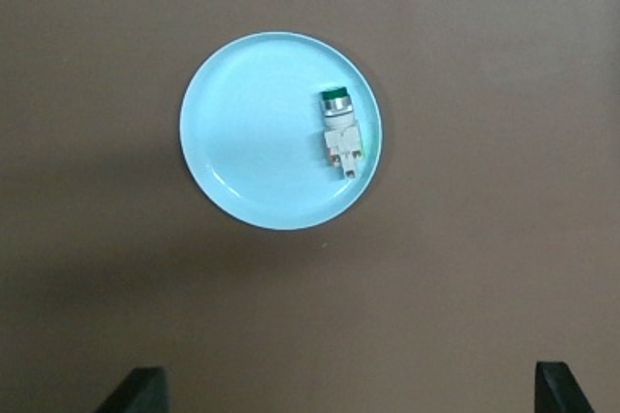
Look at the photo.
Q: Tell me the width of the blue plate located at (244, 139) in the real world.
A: 7.4 inches.
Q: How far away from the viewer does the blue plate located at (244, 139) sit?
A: 22.9 inches.
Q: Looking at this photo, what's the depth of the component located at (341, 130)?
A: 21.5 inches.
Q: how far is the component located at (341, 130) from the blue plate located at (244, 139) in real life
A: 3.9 inches.
